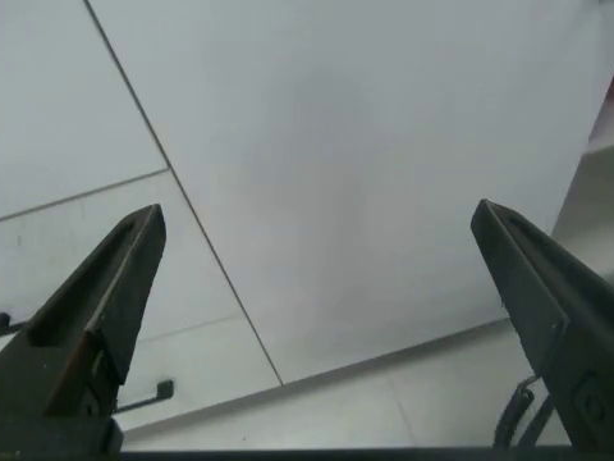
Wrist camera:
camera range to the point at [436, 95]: 0.34 m
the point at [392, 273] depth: 0.50 m
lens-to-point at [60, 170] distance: 0.30 m
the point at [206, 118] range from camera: 0.30 m
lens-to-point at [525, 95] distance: 0.37 m
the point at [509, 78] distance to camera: 0.35 m
